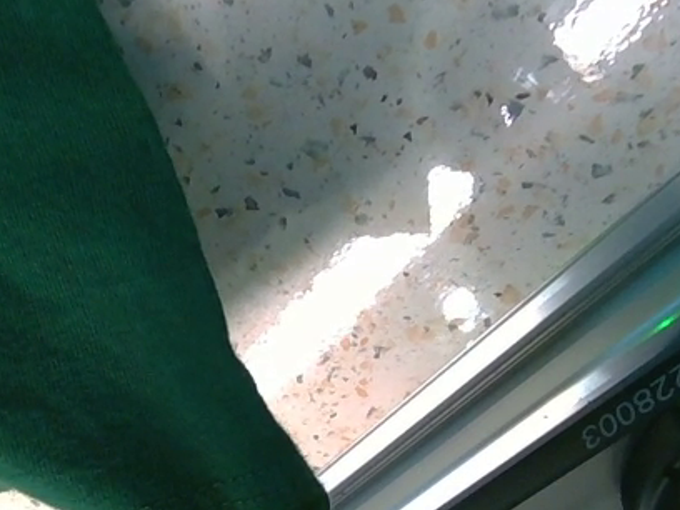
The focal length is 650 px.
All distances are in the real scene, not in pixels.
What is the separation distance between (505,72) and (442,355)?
0.189ft

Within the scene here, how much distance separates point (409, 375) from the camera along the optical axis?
0.456 feet

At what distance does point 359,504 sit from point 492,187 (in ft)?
0.296

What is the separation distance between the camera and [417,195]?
11.9 cm

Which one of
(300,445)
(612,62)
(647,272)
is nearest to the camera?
(612,62)

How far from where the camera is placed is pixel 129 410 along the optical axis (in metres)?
0.115

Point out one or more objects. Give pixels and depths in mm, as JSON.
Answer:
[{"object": "metal rail", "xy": [570, 354], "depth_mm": 137}]

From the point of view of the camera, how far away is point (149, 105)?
11.1 cm

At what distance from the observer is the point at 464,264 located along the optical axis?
126 millimetres

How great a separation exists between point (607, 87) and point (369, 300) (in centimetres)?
5.6

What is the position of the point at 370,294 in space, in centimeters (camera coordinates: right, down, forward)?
(0.6, 0.8, 12.9)

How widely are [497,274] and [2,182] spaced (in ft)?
0.296

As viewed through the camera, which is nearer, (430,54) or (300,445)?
(430,54)

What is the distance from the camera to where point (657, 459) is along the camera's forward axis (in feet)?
0.425

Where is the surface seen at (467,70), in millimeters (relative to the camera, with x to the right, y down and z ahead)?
(20, -29, 108)

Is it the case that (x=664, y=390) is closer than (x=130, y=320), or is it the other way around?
(x=130, y=320)

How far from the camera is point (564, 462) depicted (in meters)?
0.144

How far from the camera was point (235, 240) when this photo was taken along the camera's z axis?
0.125m
